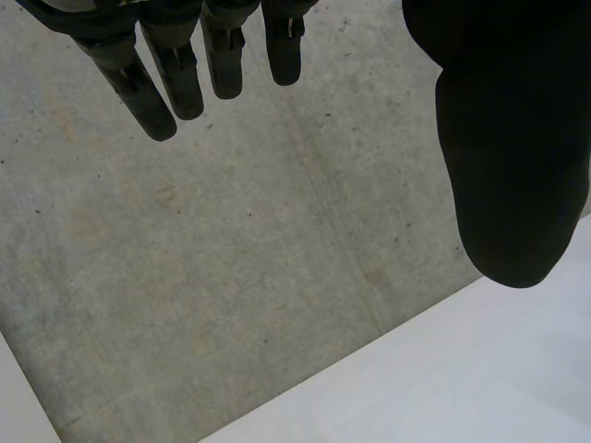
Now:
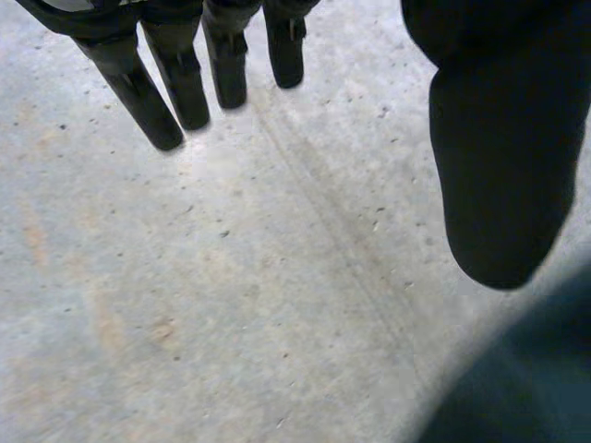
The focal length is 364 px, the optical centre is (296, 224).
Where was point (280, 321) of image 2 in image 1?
[247, 192]
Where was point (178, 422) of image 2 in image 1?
[181, 250]
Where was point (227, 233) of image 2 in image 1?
[211, 125]
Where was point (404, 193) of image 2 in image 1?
[348, 103]
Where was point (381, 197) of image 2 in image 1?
[329, 104]
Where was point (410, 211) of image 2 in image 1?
[349, 118]
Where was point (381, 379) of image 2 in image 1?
[311, 233]
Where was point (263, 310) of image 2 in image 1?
[236, 184]
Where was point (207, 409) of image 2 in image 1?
[199, 243]
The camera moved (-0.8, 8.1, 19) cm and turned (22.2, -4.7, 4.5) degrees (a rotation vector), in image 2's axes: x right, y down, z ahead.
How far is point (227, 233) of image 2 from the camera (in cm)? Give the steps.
In image 1: (211, 125)
Lens distortion: small
Corrected for the turn = (211, 125) rotated by (-22.2, 4.7, -4.5) degrees = (242, 274)
Disparity in y = 274 - 233 = 41 px
Pixels from centre = 274 - 224 = 50 px
Depth = (focal length * move down - pixels from centre * move ahead) / disparity = (364 * 8.1 - 50 * 19) / 41 = (2948.4 - 950) / 41 = 1998.4 / 41 = 48.7 cm
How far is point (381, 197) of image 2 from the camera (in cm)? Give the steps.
In image 1: (329, 104)
Lens distortion: small
Corrected for the turn = (329, 104) rotated by (-22.2, 4.7, -4.5) degrees = (354, 245)
Disparity in y = 245 - 197 = 48 px
Pixels from centre = 245 - 224 = 21 px
Depth = (focal length * move down - pixels from centre * move ahead) / disparity = (364 * 8.1 - 21 * 19) / 48 = (2948.4 - 399) / 48 = 2549.4 / 48 = 53.1 cm
